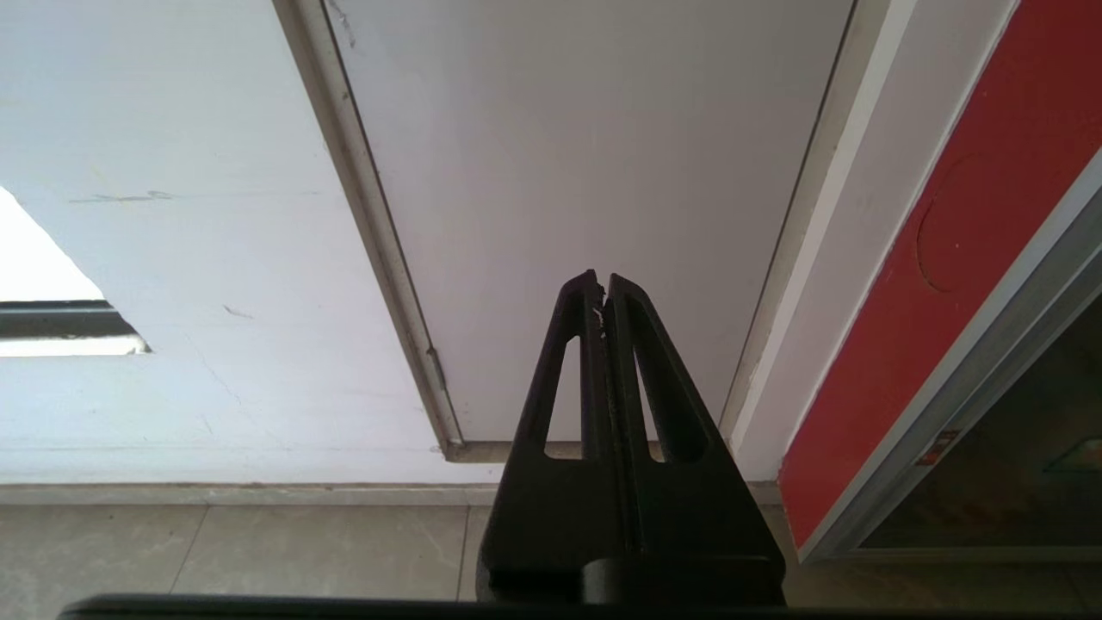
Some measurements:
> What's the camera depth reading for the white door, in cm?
approx. 63.5 cm
